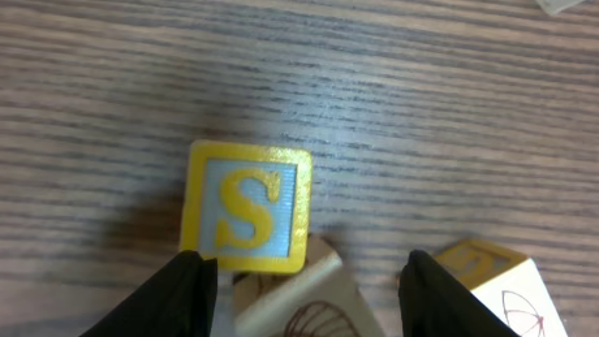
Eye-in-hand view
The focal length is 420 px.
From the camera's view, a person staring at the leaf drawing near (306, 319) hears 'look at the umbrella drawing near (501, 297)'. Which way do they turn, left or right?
Right.
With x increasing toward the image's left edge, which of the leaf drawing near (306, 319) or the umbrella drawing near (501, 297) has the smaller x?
The umbrella drawing.
